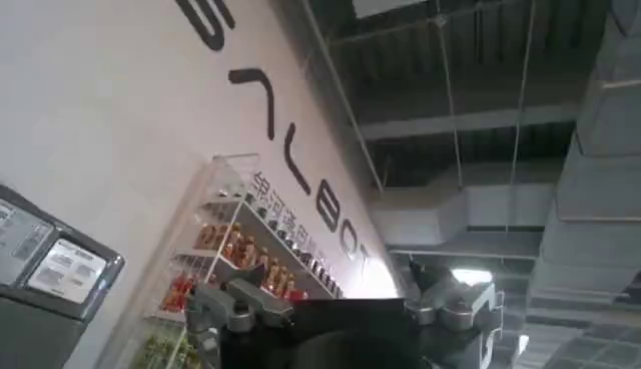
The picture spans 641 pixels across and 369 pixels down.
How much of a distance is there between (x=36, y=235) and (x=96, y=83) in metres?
1.137

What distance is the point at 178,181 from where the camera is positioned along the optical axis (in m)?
1.741

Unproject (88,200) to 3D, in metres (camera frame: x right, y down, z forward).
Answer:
(-0.969, 0.045, 1.336)

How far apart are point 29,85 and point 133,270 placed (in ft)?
2.741

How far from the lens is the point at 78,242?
57.1cm

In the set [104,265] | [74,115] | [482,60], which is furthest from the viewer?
[482,60]

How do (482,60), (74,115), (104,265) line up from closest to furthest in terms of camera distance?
(104,265) → (74,115) → (482,60)

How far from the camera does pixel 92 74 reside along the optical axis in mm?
1370

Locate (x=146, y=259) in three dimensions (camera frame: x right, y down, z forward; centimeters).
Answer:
(-84.5, 33.5, 155.4)

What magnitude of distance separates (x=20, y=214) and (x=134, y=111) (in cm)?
118.4

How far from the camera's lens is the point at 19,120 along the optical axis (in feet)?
3.761

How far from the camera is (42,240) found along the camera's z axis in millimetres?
523

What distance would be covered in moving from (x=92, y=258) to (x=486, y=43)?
3350 mm

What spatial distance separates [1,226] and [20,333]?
0.169 m

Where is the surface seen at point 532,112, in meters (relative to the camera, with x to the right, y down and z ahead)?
(1.784, -0.649, 2.754)

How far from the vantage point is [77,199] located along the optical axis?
4.259 feet

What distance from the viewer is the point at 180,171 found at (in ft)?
5.764

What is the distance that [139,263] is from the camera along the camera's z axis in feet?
4.996

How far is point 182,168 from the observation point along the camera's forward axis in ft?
5.812

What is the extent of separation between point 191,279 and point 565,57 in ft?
11.031

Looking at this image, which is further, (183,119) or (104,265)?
(183,119)

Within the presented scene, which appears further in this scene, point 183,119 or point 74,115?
point 183,119
